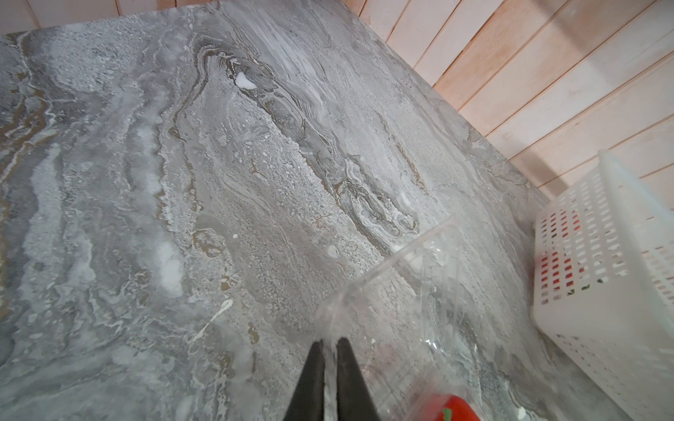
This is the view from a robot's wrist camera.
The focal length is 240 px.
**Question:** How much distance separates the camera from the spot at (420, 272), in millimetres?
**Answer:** 225 millimetres

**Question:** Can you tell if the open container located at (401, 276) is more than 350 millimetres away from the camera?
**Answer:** nope

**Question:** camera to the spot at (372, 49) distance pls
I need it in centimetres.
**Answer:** 38.4 centimetres

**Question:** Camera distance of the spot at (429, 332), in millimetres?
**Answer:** 201 millimetres

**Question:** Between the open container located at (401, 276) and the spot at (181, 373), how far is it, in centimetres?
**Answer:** 17.1 centimetres

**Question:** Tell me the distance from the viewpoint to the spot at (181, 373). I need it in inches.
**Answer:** 5.0 inches

